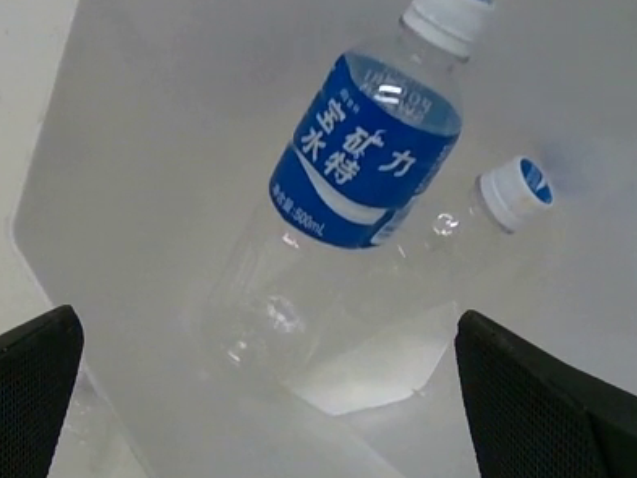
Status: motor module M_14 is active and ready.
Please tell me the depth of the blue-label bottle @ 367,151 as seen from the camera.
256 mm

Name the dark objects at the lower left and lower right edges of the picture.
They are the black, textured fingers of a gripper.

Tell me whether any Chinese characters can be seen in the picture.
Yes, there are some.

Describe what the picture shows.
Two clear plastic bottles with white caps, one of them with a blue label, lie on a pale grey surface between two black gripper fingers.

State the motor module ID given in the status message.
The motor module ID is M_14.

